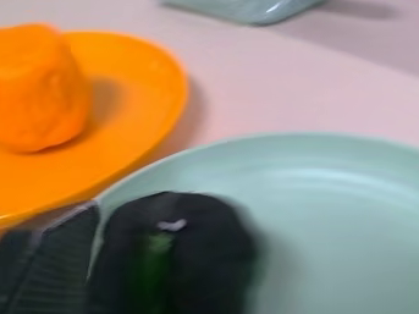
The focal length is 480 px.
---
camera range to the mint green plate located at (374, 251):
0.17 meters
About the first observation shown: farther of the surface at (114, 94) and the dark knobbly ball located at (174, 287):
the surface at (114, 94)
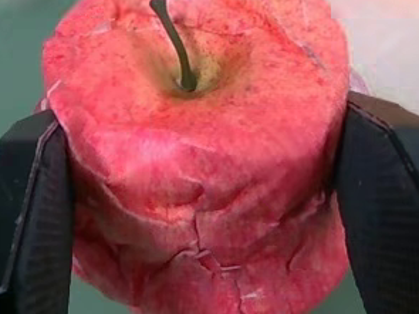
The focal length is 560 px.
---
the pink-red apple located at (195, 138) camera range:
0.08 meters
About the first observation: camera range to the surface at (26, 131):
0.25 meters
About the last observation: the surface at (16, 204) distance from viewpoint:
0.07 meters
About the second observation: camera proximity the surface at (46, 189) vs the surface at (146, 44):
the surface at (46, 189)
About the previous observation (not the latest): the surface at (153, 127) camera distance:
0.26 meters
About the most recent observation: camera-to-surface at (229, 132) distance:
0.08 meters
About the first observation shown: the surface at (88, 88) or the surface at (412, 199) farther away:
the surface at (88, 88)
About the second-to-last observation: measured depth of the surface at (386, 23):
0.36 meters
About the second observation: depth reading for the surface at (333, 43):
0.10 meters
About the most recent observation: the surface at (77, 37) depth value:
0.10 meters
